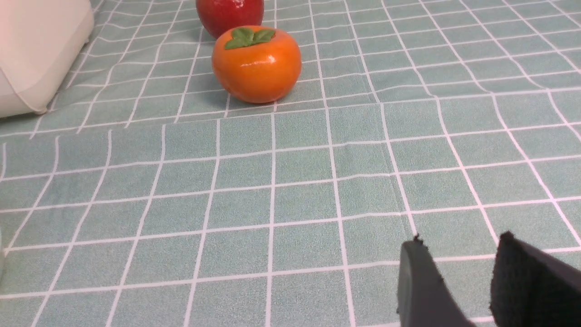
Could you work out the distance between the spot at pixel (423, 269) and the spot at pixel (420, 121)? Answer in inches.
Around 11.2 inches, point to point.
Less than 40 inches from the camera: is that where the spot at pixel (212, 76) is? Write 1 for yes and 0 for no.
1
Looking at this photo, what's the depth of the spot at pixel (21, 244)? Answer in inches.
Close to 12.2 inches.
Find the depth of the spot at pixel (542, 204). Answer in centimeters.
The depth is 28.2 centimeters.
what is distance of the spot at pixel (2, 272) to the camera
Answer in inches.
Approximately 11.5 inches.
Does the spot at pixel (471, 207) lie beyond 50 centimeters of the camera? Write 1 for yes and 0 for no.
0
